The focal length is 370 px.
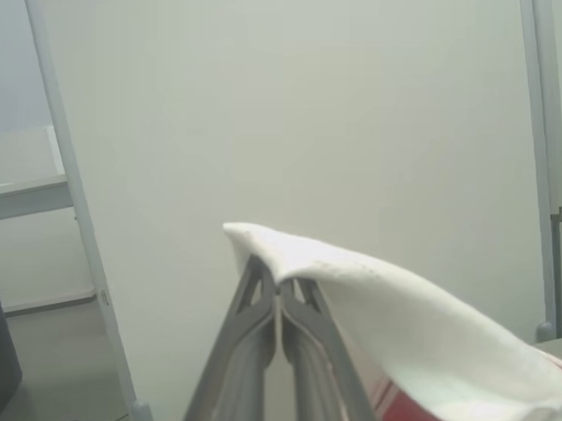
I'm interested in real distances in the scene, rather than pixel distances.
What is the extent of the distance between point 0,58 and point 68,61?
0.301m

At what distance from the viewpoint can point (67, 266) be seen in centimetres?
291.9

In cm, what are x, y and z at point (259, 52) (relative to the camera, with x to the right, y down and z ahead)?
(-4.2, -31.5, 75.1)

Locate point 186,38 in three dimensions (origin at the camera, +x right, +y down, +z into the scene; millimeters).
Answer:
(-184, -338, 740)

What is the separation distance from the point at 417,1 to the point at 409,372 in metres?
0.841

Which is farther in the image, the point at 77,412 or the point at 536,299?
the point at 77,412

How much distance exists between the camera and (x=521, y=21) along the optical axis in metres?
0.772

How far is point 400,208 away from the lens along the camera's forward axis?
0.797 m

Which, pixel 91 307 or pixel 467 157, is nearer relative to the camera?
pixel 467 157

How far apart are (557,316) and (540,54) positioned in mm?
599

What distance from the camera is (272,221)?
30.52 inches

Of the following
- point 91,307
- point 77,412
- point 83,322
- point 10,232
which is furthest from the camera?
point 10,232

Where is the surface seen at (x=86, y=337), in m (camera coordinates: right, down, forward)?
(-1.116, 0.734, 2.080)

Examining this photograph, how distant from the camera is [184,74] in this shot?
0.747m

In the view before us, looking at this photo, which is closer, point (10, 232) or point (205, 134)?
point (205, 134)

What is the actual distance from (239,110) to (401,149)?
1.135 ft

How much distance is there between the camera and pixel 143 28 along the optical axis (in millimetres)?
734

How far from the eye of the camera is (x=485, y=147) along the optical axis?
2.607 feet

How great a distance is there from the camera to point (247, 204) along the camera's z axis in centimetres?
77.8

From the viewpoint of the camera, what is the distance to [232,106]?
2.487 feet

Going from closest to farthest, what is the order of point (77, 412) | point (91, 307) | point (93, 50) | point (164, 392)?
point (93, 50) → point (164, 392) → point (77, 412) → point (91, 307)

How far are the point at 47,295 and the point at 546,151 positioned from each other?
336.2cm

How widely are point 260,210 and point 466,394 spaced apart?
0.688 metres
